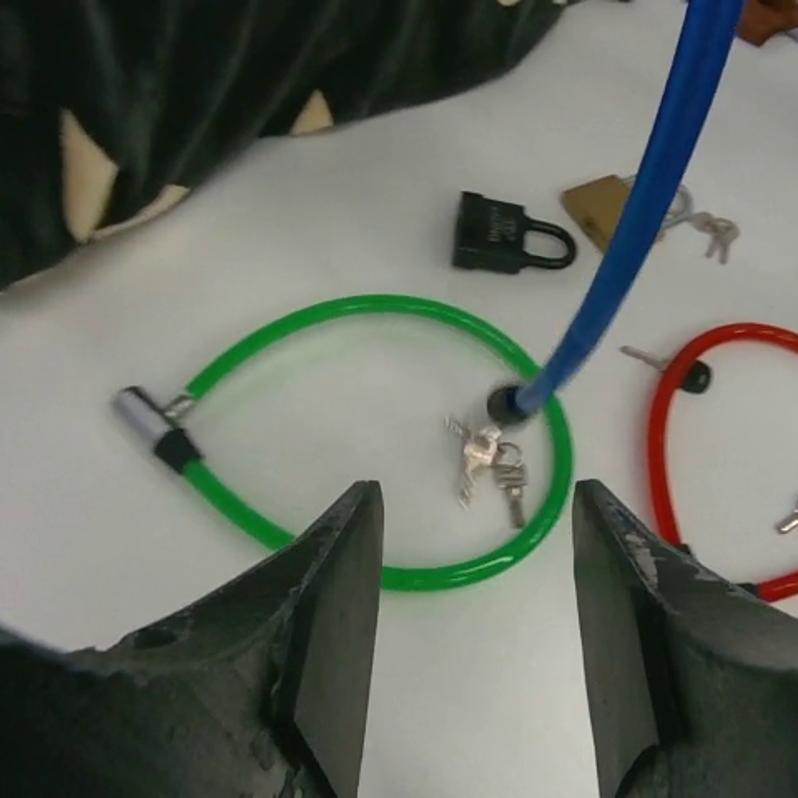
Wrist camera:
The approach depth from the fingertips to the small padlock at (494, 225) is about 32 cm.
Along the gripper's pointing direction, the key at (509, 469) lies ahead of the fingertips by 16 cm.
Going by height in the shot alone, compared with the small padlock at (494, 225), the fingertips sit lower.
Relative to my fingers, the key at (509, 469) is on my right.
